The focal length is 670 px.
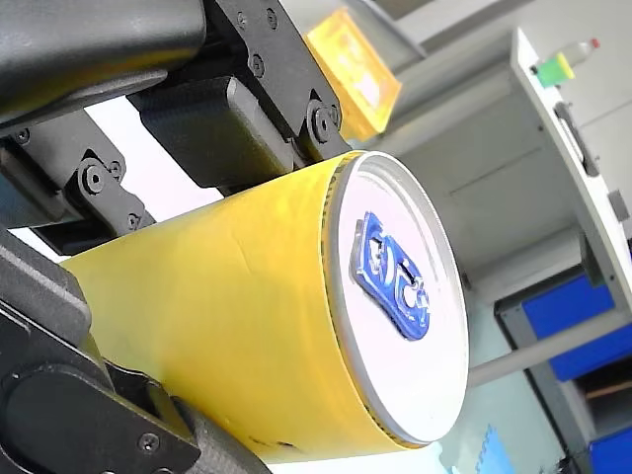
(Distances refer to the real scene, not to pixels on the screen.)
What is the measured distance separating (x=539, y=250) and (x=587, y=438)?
112.3cm

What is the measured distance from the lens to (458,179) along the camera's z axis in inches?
92.51

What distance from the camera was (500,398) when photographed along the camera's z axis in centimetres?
236.3

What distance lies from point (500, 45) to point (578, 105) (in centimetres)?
35.0

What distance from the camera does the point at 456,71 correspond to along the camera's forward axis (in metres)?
2.15

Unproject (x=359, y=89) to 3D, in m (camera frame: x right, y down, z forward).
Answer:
(0.225, -0.453, 1.626)

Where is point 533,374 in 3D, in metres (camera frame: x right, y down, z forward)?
(1.154, 0.460, 2.701)

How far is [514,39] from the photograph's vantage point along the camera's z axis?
5.535 ft

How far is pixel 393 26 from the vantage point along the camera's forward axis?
215.0 centimetres

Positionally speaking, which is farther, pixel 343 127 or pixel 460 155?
pixel 460 155

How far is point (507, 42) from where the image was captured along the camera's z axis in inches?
80.26

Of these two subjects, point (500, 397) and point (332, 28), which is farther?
point (500, 397)

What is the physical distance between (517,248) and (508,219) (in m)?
0.12

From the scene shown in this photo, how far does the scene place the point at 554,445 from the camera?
272.6cm

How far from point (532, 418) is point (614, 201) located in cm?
106.7

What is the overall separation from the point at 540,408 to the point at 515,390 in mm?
311

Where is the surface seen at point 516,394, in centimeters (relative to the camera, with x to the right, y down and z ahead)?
(100.6, 50.9, 252.7)

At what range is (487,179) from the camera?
2.31 m

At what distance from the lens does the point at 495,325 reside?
2.58 meters

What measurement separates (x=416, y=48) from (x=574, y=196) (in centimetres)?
99.8

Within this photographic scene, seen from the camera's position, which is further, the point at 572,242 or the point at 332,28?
the point at 572,242
